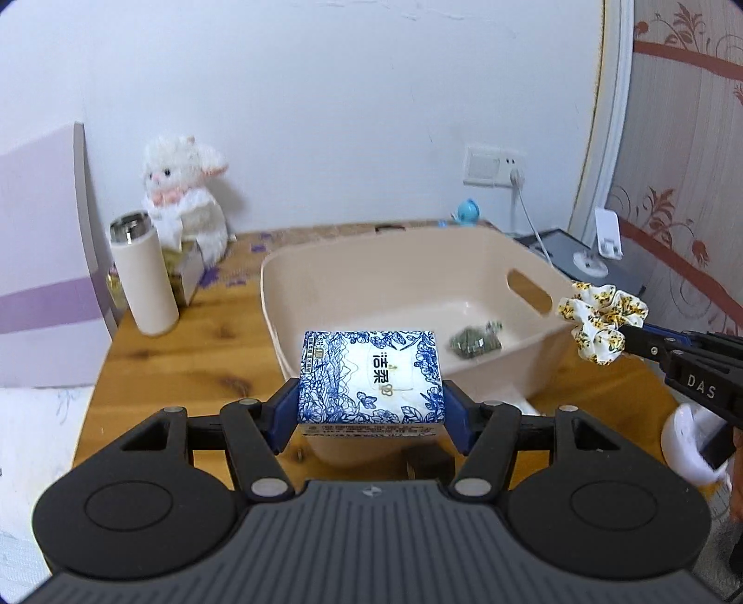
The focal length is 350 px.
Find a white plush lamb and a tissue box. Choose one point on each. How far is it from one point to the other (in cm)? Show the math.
White plush lamb: at (181, 208), depth ≈ 45.0 cm
Tissue box: at (362, 382), depth ≈ 13.4 cm
Difference across the image ≈ 32.9 cm
Depth difference = 45.0 - 13.4 = 31.6 cm
Distance = √(difference across the image² + depth difference²) = √(32.9² + 31.6²) = 45.6 cm
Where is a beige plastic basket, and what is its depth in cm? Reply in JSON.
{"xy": [450, 279], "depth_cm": 44.3}
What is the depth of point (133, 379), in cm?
32.1
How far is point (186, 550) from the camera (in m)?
0.04
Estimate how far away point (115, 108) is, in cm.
41.4
